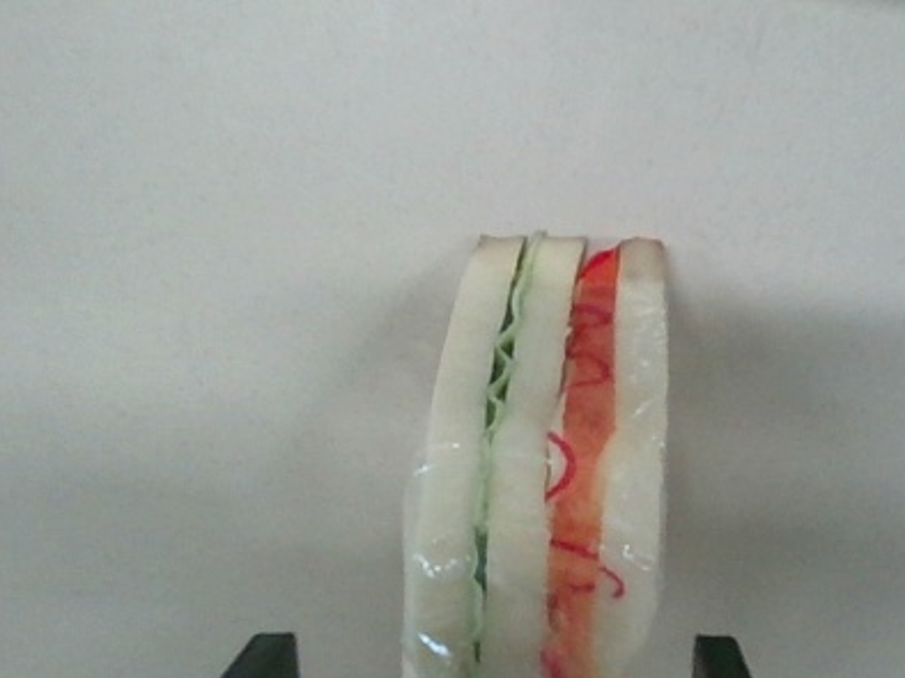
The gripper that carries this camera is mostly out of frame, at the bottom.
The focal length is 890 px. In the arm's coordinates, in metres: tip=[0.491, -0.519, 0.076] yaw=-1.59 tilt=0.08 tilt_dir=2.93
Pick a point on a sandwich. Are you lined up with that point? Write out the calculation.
Sandwich: pixel (540, 578)
Spot straight below the gripper: (500, 665)
Gap right in the picture ≈ 0.008 m
Gap up in the picture ≈ 0.018 m
Picture right, in the arm's axes = (cos(yaw), sin(yaw)) = (cos(-1.59), sin(-1.59)) = (-0.019, -1.000)
Picture up, in the arm's axes = (-sin(yaw), cos(yaw)) = (1.000, -0.019)
Move = gap right × picture right + gap up × picture up = 0.008 × (-0.019, -1.000) + 0.018 × (1.000, -0.019) = (0.018, -0.008) m
New position = tip + move = (0.491, -0.519) + (0.018, -0.008) = (0.509, -0.527) m
Distance to move = √(0.018² + (-0.008)²) = 0.01970 m
Lined up (within 0.02 m)? 0.01970 < 0.02, so yes
